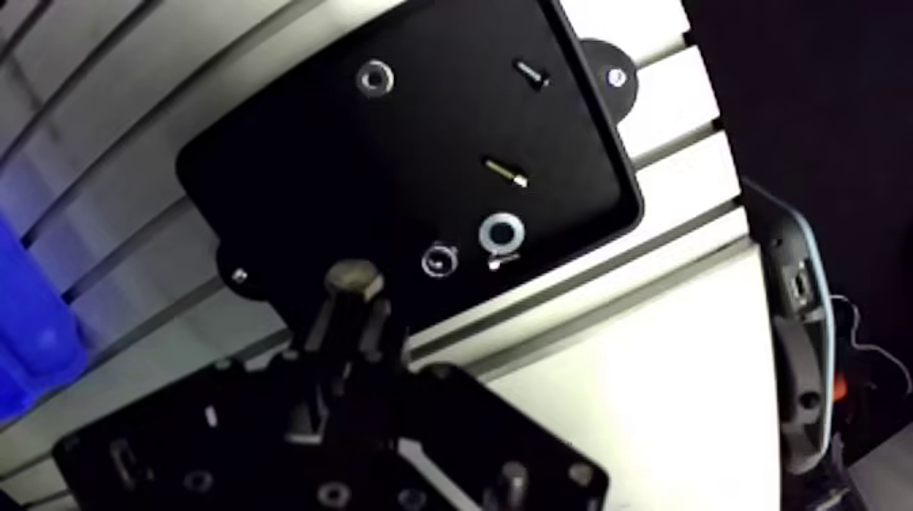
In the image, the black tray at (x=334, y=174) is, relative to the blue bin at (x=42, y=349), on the right.
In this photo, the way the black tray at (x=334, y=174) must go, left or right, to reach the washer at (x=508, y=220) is right.
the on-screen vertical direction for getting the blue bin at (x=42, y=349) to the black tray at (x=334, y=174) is up
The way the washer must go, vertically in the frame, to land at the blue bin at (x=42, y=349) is down.
